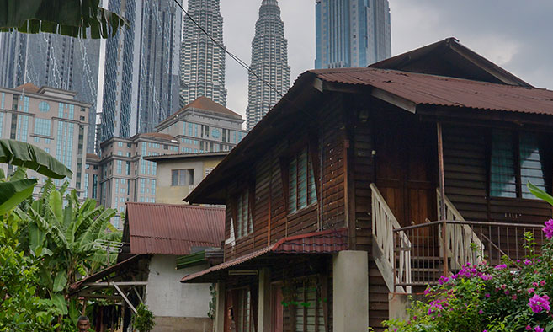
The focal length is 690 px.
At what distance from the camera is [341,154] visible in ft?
37.7

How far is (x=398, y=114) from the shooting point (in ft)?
37.9

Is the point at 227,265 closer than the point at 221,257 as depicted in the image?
Yes

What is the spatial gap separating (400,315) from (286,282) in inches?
202

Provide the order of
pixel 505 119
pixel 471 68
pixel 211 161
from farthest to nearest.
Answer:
1. pixel 211 161
2. pixel 471 68
3. pixel 505 119

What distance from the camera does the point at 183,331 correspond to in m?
21.9

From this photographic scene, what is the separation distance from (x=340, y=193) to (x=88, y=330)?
180 inches

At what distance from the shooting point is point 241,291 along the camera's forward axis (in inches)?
750

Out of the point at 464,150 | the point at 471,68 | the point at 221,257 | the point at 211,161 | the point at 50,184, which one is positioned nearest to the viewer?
the point at 464,150

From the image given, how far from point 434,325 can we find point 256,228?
10.8 m

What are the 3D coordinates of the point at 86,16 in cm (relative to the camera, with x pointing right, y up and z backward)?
(-152, 119, -549)

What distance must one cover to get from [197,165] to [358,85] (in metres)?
32.4

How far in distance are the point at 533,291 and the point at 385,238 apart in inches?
162

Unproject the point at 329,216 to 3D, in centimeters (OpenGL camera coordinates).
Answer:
(92, -87, -1195)

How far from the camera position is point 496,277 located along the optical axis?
6869 millimetres

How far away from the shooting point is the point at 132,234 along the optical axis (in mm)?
22345

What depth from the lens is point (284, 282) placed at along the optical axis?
14581 mm

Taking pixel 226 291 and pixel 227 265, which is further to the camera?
pixel 226 291

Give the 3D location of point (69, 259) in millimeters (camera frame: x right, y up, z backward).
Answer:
(-8355, -3787, -27513)

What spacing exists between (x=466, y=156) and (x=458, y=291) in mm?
4963

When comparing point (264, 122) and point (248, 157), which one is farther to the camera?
point (248, 157)

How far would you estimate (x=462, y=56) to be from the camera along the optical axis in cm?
1363

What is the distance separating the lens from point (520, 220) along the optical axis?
1168cm
